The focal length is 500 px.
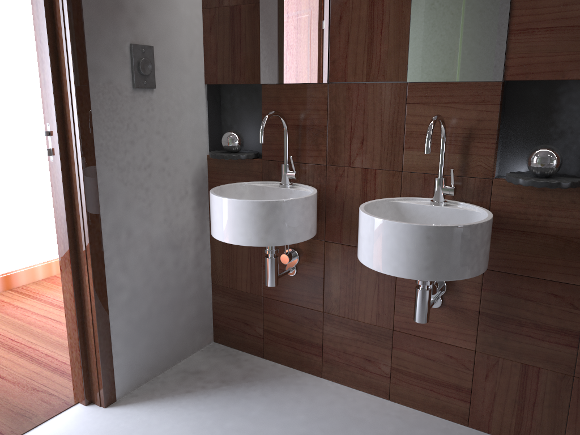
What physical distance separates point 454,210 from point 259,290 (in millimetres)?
1010

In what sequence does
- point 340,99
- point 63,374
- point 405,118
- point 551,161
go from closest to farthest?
point 551,161
point 405,118
point 340,99
point 63,374

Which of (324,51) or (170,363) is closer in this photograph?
(324,51)

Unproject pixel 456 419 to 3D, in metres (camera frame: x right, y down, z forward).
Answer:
(0.64, 0.77, 1.93)

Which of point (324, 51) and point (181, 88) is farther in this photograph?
point (181, 88)

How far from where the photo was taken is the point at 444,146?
66.8 inches

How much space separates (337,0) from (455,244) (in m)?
1.02

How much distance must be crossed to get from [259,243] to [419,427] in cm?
94

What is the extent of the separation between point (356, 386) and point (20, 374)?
4.91ft

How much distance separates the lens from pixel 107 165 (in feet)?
6.17

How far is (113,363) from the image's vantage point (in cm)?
203

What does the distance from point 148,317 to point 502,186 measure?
1.50 meters

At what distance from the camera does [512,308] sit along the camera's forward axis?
1.73 metres

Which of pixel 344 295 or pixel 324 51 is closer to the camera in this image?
pixel 324 51

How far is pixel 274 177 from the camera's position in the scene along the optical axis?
7.09 ft

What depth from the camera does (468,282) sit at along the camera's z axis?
180 cm

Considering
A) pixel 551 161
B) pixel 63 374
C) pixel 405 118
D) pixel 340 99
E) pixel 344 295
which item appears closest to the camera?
pixel 551 161

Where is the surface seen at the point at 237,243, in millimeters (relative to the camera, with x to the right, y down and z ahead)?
(-190, 94, 1802)

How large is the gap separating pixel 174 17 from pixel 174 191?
2.36 feet

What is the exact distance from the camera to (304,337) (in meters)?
2.24

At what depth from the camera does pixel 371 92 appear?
1854 mm

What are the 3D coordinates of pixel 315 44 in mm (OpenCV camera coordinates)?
(99, -665, 1929)

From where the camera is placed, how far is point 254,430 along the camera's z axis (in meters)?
1.89
